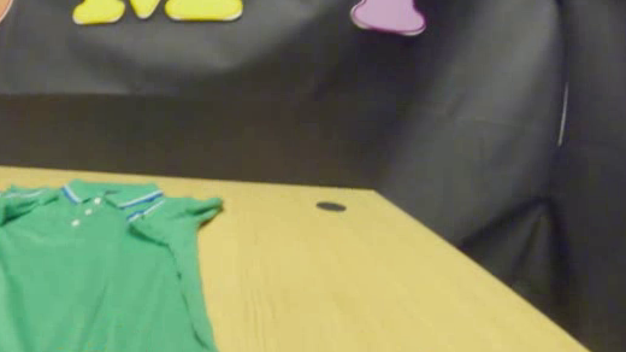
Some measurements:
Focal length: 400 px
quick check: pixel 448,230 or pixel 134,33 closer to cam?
pixel 134,33
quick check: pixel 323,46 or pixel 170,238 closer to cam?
pixel 170,238
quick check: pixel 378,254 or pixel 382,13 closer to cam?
pixel 378,254
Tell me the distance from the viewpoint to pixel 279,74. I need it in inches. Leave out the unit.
27.6
